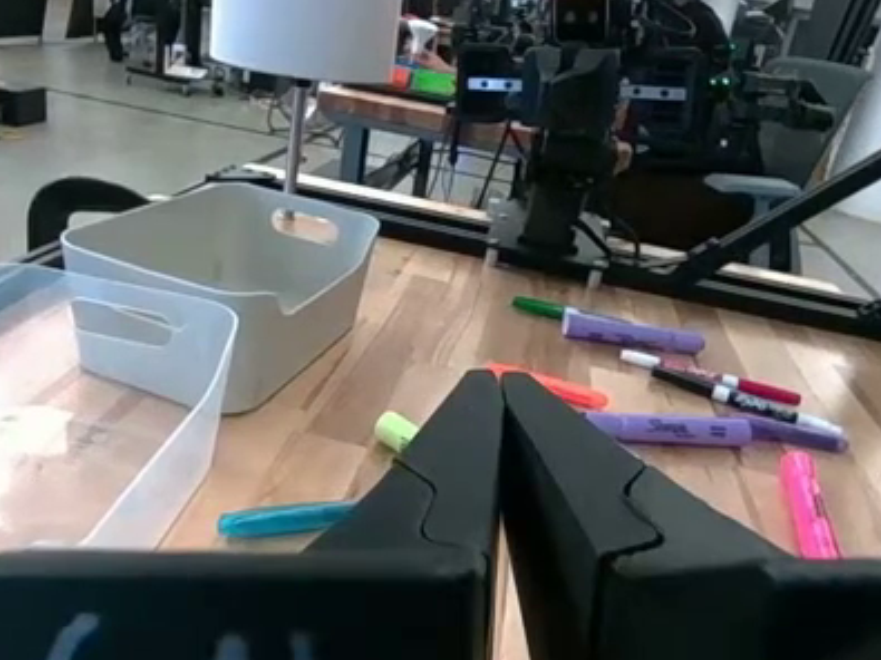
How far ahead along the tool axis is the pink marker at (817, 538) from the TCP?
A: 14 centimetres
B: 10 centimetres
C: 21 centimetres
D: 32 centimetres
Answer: C
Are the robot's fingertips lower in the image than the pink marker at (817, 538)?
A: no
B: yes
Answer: A
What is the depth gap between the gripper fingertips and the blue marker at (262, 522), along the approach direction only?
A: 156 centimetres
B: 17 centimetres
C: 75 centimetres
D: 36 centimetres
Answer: B
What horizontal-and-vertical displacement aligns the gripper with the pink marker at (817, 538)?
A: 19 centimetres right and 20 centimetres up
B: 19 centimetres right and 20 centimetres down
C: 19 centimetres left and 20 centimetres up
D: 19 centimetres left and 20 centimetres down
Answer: B
